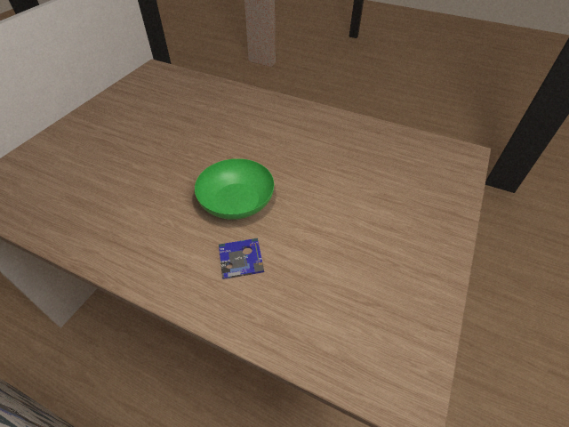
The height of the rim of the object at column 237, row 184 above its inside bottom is 6.1 cm.
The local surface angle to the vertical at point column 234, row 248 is 90 degrees.
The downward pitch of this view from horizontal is 49 degrees.
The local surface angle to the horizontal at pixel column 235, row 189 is 0 degrees.
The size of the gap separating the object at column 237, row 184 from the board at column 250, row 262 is 6.1 cm.
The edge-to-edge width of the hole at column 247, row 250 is 2.7 cm.
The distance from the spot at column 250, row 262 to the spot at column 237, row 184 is 29.8 cm.
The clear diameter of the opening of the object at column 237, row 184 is 22.6 cm.
